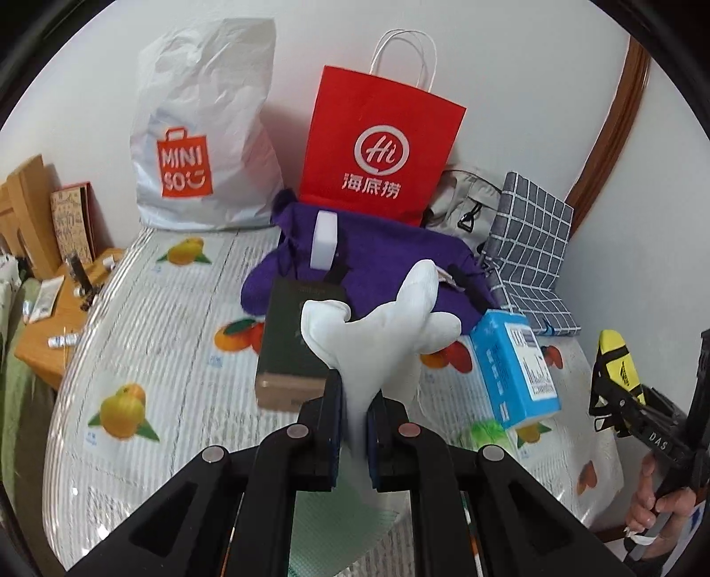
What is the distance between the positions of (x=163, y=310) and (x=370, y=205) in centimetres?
35.7

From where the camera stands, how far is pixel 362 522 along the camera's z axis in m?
0.09

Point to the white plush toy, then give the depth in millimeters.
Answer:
[377, 319], 127 millimeters

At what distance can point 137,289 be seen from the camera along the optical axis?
280 millimetres

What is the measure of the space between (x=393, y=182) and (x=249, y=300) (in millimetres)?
295

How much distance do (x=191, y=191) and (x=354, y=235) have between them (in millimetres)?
272

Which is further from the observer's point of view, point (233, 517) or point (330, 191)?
point (330, 191)

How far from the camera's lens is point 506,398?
278 millimetres

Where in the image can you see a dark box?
(297,337)

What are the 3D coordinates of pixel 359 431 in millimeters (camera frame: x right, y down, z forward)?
(3, 48, 98)

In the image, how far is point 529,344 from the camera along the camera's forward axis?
12.34 inches

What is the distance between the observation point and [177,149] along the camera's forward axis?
0.811ft

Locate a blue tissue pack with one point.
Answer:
(514, 368)

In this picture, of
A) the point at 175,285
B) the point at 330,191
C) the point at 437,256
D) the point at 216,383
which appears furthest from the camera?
the point at 437,256

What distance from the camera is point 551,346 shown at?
416 mm

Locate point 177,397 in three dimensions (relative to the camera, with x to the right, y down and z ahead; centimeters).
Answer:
(-17.1, 8.8, 22.0)

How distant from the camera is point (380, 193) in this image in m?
0.43

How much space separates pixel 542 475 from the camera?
0.24 m

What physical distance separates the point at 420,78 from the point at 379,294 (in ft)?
1.35

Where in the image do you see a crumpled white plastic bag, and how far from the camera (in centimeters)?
(204, 133), 24.1 centimeters

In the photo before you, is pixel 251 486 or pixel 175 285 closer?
pixel 251 486
